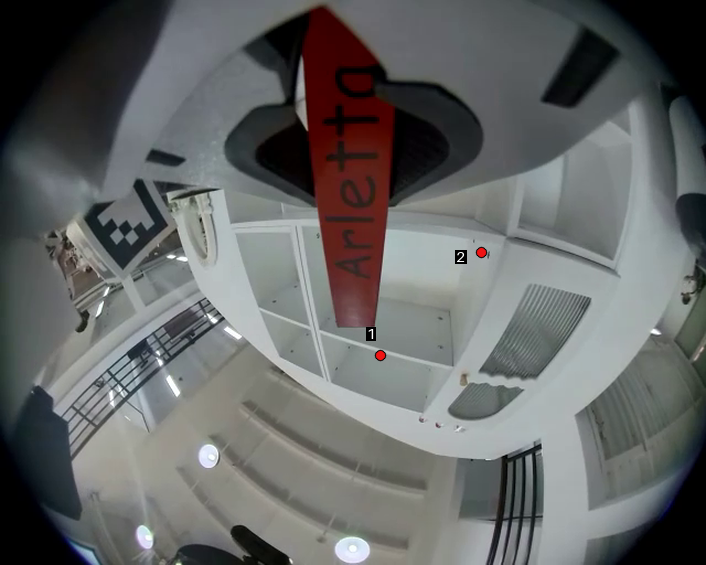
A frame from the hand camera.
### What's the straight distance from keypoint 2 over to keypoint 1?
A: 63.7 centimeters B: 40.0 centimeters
A

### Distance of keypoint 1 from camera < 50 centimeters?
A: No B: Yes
A

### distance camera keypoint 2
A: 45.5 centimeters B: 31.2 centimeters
B

